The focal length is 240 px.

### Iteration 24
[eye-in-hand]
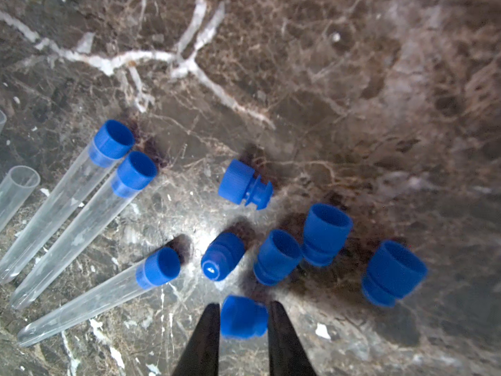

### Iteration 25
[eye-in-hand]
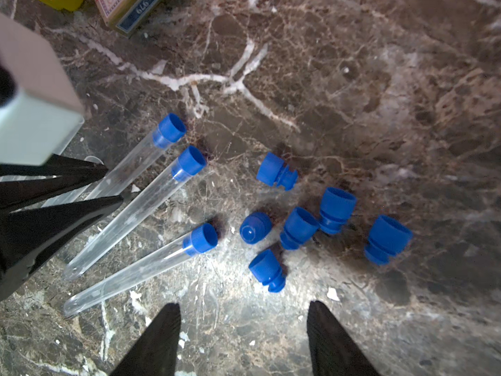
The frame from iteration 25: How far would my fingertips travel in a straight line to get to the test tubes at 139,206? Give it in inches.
4.3 inches

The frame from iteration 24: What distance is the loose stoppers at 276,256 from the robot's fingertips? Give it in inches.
1.0 inches

